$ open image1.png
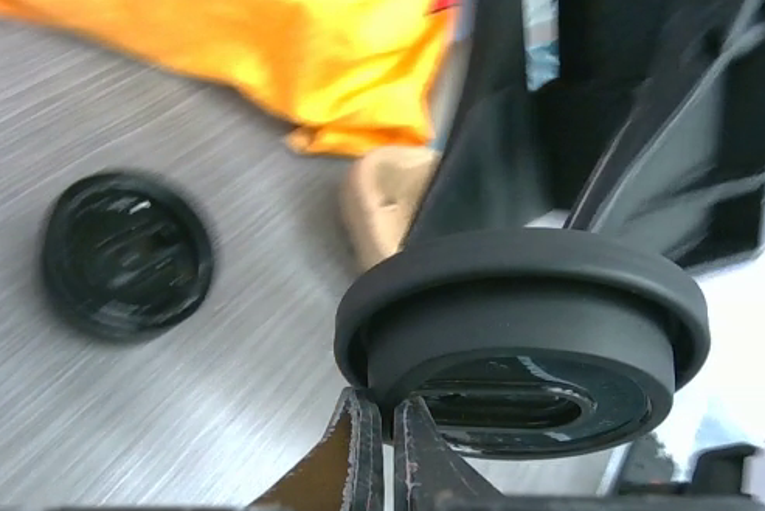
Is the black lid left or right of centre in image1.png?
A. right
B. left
B
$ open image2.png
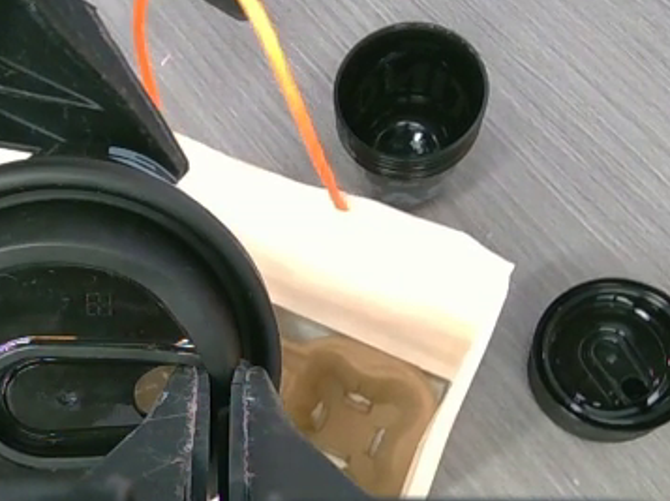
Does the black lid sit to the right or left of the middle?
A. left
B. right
B
